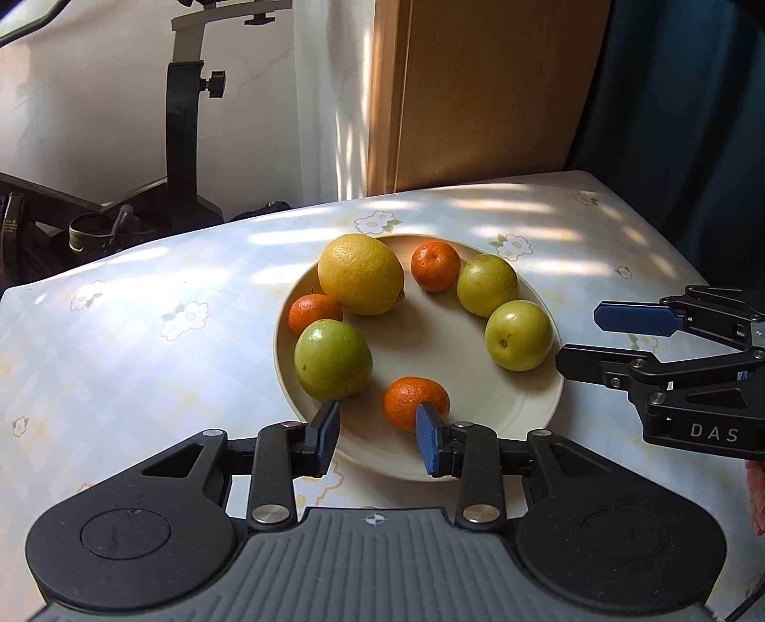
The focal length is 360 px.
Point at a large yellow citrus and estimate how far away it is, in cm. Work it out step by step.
Location: (359, 271)
Edge pixels: (326, 246), (395, 301)
Apparent span = sqrt((395 - 326)**2 + (301 - 246)**2) = 88 px
Real span ~ 6.0 cm
Depth = focal length * real span / apparent span = 360 * 6.0 / 88 = 24.5 cm
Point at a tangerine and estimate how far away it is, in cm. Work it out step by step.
Location: (402, 398)
Edge pixels: (384, 414), (444, 389)
Apparent span = sqrt((444 - 384)**2 + (414 - 389)**2) = 65 px
Real span ~ 3.6 cm
Depth = focal length * real span / apparent span = 360 * 3.6 / 65 = 19.9 cm
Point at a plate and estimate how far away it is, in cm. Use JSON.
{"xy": [429, 338], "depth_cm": 25.6}
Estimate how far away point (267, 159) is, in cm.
89.3
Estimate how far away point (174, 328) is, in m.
0.254
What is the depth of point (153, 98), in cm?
61.3
